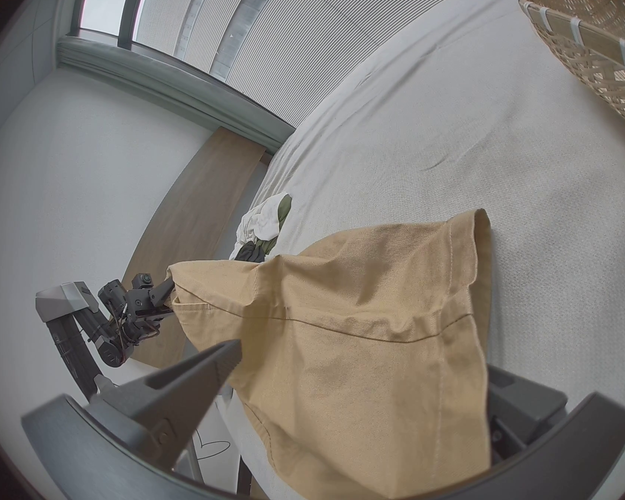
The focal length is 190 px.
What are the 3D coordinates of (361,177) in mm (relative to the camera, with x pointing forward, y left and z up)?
(266, -70, 106)

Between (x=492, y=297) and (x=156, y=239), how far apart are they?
1.19 meters

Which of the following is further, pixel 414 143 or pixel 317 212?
pixel 317 212

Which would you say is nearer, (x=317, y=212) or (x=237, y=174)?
(x=317, y=212)

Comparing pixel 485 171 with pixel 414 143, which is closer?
pixel 485 171

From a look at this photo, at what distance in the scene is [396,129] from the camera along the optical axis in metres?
0.23

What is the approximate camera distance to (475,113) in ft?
0.42

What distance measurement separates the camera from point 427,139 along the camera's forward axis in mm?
177

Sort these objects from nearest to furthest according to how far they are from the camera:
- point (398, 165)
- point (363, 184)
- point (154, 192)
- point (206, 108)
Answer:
point (398, 165)
point (363, 184)
point (154, 192)
point (206, 108)

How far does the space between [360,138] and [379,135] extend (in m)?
0.06

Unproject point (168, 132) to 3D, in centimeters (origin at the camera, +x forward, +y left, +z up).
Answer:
(103.8, 101.9, 80.2)

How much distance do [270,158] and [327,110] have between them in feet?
2.68

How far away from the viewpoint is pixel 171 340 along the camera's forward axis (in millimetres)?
749

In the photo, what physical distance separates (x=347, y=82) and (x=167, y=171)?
3.687 feet

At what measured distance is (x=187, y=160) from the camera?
1.08 metres

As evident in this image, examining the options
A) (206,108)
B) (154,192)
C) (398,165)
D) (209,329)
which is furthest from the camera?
(206,108)

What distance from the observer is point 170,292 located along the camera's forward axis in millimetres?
267

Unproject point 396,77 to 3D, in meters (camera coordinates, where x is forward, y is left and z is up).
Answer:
(0.295, -0.169, 0.363)

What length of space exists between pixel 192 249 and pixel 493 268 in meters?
1.12

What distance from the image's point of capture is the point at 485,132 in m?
0.12

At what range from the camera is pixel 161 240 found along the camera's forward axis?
85.9 centimetres

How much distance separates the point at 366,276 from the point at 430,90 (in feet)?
0.94

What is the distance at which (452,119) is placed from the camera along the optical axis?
0.500ft
